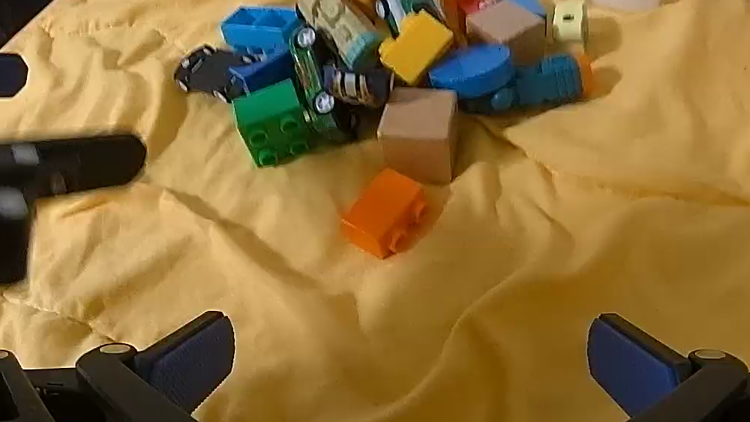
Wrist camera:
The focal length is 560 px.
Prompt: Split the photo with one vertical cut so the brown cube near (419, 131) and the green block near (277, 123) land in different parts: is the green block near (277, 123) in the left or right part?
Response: Left

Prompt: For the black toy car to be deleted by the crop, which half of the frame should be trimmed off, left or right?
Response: Left

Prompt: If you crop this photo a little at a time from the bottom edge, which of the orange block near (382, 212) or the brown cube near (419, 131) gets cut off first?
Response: The orange block

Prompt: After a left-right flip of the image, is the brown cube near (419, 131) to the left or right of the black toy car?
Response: Left

